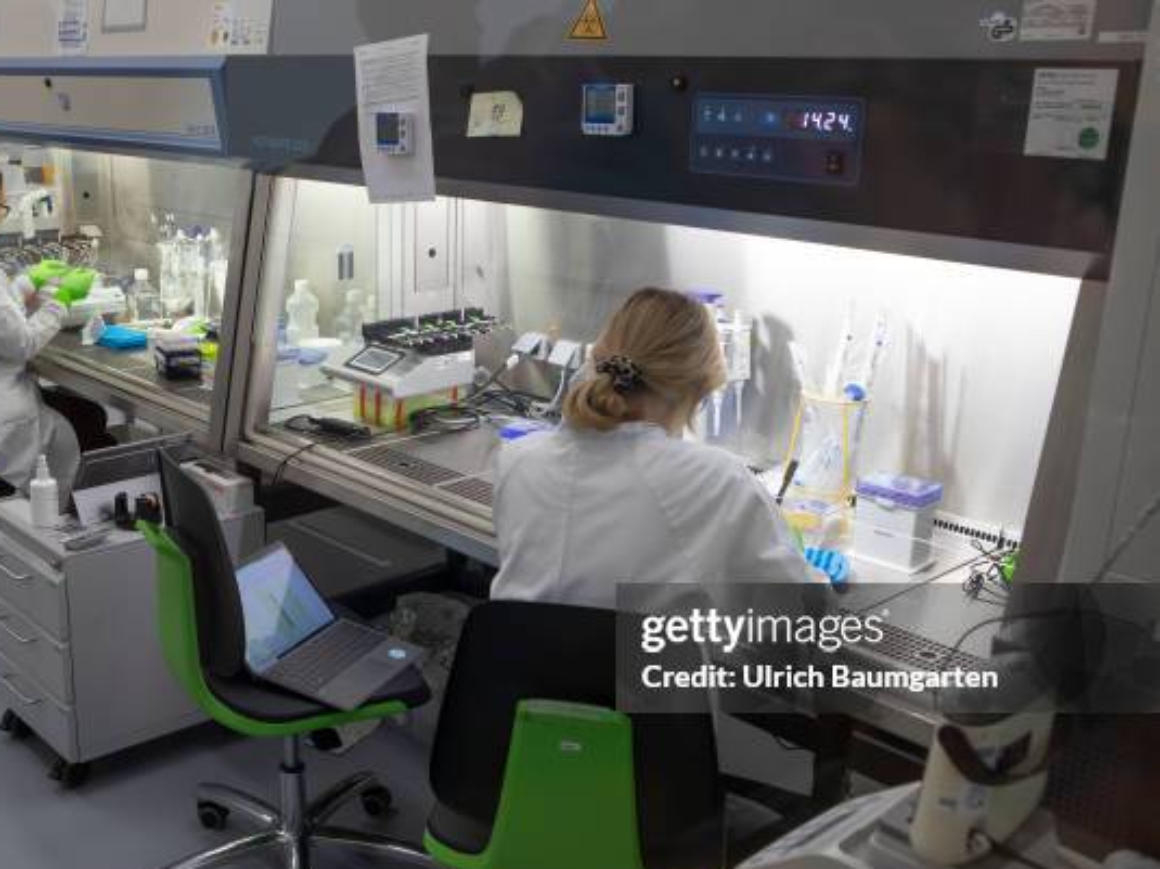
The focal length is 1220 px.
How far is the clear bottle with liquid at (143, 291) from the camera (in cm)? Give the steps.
Opposite edges: (141, 267), (147, 320)
Actual size ~ 18.0 cm
Apparent size = sqrt((147 - 141)**2 + (320 - 267)**2) = 53 px
Depth = focal length * actual size / apparent size = 1220 * 18.0 / 53 = 414.3 cm
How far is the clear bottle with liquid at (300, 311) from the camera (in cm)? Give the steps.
Opposite edges: (300, 278), (300, 342)
Actual size ~ 16.5 cm
Apparent size = 342 - 278 = 64 px
Depth = focal length * actual size / apparent size = 1220 * 16.5 / 64 = 314.5 cm
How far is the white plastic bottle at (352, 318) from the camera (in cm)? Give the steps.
Opposite edges: (356, 287), (345, 343)
Actual size ~ 14.6 cm
Apparent size = sqrt((356 - 345)**2 + (343 - 287)**2) = 57 px
Depth = focal length * actual size / apparent size = 1220 * 14.6 / 57 = 312.5 cm
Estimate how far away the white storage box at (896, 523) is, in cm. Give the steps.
Opposite edges: (898, 474), (899, 570)
Actual size ~ 17.4 cm
Apparent size = sqrt((899 - 898)**2 + (570 - 474)**2) = 96 px
Depth = focal length * actual size / apparent size = 1220 * 17.4 / 96 = 221.1 cm
